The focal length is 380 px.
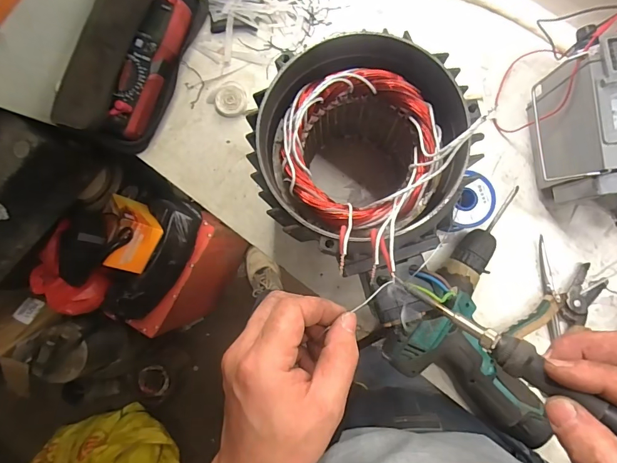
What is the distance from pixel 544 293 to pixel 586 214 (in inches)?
4.44

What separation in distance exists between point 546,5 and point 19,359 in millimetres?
1181

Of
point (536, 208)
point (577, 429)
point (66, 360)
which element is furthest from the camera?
point (66, 360)

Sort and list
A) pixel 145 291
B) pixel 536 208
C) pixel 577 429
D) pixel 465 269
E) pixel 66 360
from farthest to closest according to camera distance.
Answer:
pixel 66 360
pixel 145 291
pixel 536 208
pixel 465 269
pixel 577 429

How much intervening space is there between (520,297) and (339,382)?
34.1 cm

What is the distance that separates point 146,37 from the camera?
48.1cm

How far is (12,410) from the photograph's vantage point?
1.287 metres

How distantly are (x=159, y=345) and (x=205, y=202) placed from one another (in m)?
0.841

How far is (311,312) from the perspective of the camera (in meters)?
0.243

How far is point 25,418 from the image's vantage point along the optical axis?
4.274 feet

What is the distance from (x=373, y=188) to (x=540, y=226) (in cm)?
21.2

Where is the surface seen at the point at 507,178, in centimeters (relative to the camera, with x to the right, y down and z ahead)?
(25.3, -6.8, 48.7)

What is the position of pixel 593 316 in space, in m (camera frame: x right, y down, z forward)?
(0.346, 0.103, 0.466)

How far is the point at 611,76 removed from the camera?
349 mm

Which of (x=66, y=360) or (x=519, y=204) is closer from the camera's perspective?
(x=519, y=204)

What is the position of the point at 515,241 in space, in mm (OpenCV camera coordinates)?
(259, 13, 482)

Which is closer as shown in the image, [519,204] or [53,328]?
[519,204]

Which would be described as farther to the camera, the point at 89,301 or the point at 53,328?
the point at 53,328

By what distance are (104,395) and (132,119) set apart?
969 mm

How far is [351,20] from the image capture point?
0.511m

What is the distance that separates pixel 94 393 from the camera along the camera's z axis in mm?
1071

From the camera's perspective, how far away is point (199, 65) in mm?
518

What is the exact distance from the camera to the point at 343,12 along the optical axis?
51.1cm
